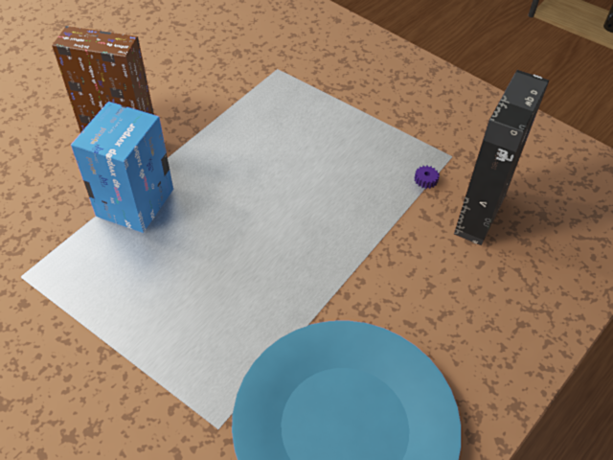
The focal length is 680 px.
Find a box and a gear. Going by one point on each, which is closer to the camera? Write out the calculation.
Box: at (500, 154), depth ≈ 68.5 cm
Gear: at (426, 176), depth ≈ 84.4 cm
Compare the depths: 68.5 < 84.4
Closer to the camera: box
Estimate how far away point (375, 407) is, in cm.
66.3
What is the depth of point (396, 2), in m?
2.436
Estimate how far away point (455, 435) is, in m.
0.631
